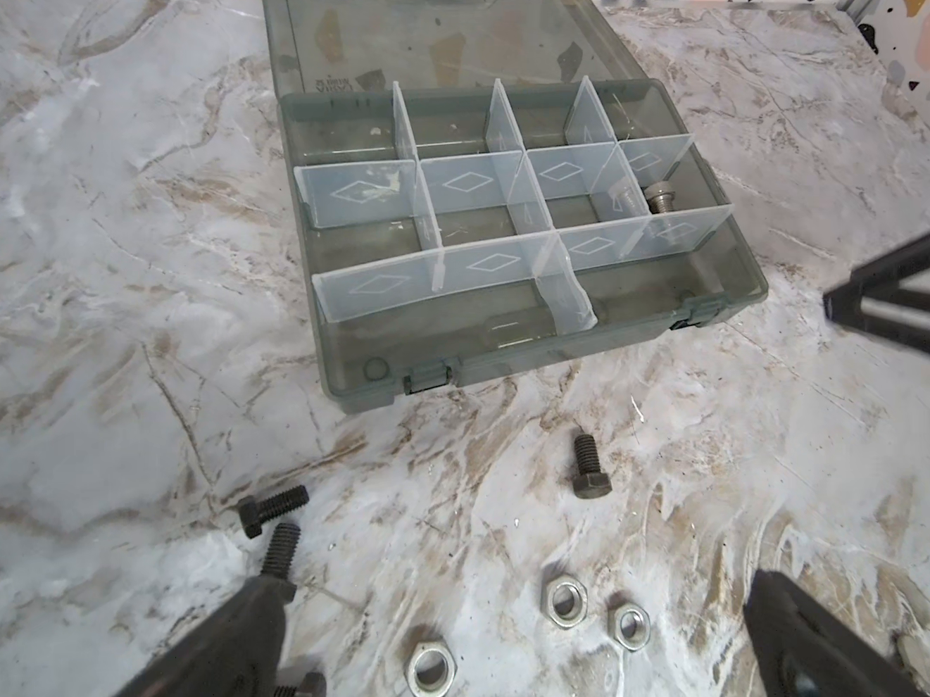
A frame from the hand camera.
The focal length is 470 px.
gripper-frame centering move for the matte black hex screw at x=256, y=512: left by 13 cm and down by 10 cm
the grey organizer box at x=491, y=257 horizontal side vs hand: left
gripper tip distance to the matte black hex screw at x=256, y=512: 20 cm
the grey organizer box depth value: 30 cm
